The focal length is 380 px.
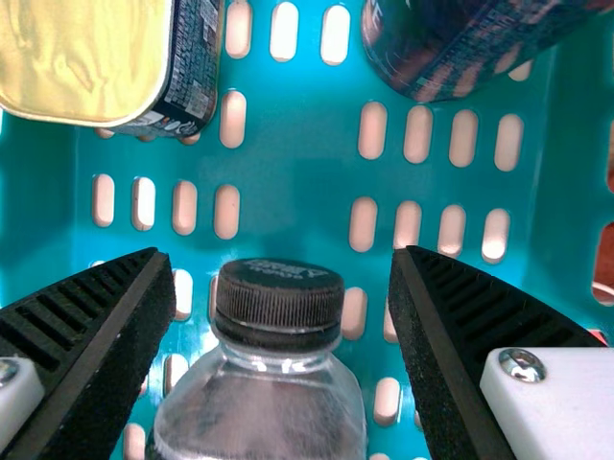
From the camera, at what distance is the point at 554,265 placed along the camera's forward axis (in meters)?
0.138

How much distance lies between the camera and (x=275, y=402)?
10.3cm

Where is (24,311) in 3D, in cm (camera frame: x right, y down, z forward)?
(-6.4, 2.0, 8.4)

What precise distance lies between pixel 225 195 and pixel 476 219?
103 mm

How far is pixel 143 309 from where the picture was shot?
0.095 m

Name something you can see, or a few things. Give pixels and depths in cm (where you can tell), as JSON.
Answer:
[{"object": "gold lid", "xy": [86, 54], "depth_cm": 10.2}, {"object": "clear coffee bottle", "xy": [265, 407]}]

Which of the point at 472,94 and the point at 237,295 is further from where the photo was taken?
the point at 472,94

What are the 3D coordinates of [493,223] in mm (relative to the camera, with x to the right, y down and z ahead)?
(76, 0, 151)

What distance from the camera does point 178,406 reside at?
107 millimetres

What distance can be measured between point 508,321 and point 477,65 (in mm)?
68

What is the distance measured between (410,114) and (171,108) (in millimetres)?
90

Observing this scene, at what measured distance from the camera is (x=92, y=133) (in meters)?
0.154

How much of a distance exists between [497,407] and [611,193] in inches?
3.69

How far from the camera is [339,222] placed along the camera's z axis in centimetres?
15.5

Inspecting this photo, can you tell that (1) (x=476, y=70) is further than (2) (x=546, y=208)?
No

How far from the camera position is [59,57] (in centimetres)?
10.2

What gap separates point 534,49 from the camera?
90mm
